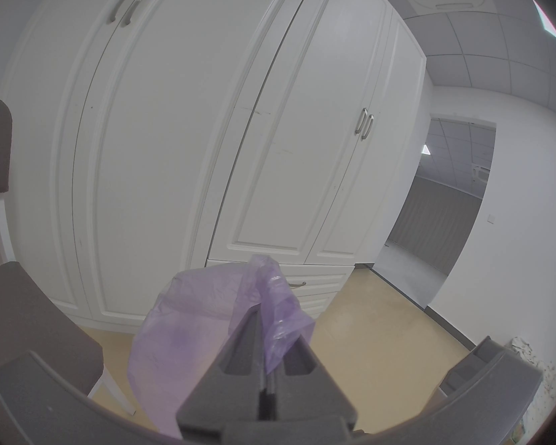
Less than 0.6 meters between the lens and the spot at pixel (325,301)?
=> no
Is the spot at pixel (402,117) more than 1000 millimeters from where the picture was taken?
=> no
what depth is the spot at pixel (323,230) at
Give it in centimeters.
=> 68.4 centimeters
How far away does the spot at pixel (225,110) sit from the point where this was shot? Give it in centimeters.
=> 35.6 centimeters
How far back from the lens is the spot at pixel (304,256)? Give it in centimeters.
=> 69.5 centimeters
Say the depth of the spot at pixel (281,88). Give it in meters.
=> 0.386 meters
